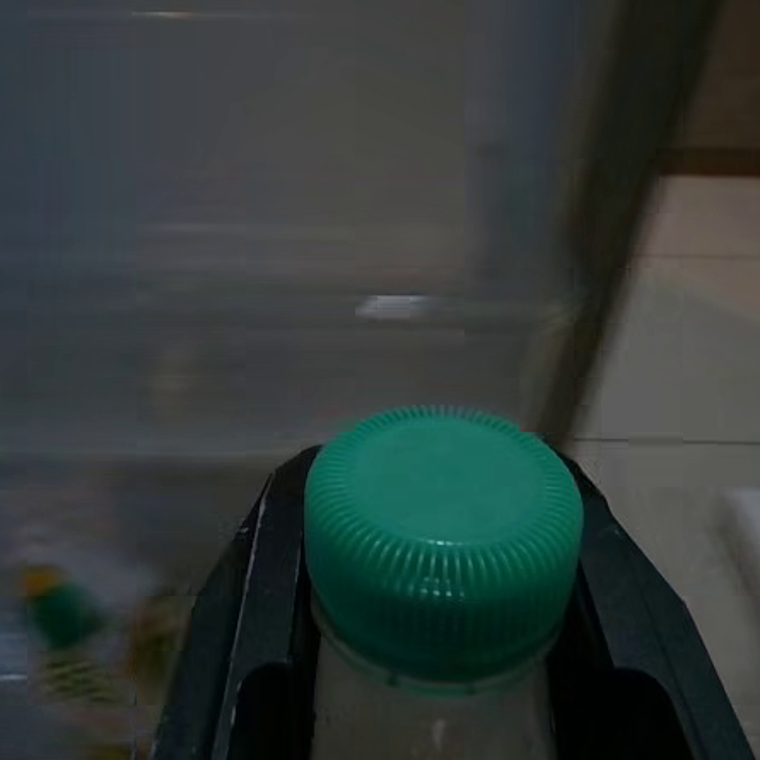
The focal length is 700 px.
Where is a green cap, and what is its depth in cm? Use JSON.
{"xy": [444, 516], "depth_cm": 6.6}
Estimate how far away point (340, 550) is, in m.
0.065
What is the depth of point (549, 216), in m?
0.279
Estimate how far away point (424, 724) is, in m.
0.068
